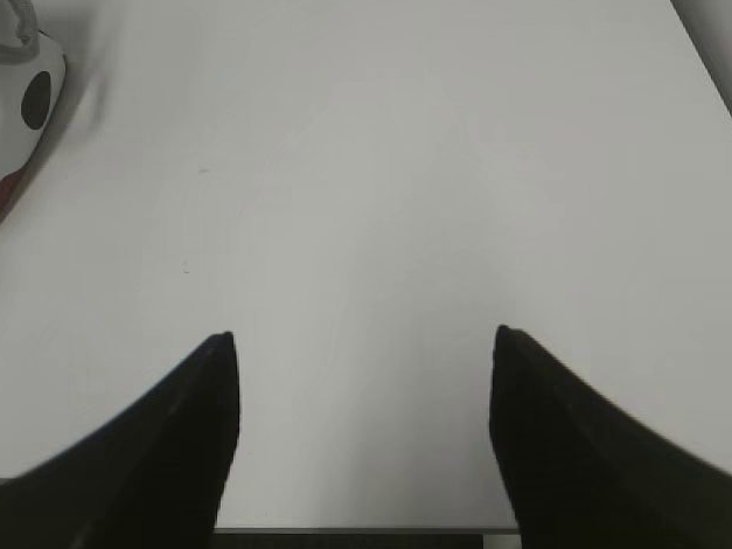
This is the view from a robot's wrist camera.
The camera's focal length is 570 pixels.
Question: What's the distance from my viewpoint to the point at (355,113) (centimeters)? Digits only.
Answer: 49

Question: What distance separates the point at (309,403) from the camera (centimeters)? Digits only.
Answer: 35

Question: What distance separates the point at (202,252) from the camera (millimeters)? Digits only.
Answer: 414

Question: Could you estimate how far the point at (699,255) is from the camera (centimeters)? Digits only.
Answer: 39

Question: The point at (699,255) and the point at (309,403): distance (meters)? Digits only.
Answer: 0.28

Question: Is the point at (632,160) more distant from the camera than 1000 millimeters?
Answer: No.

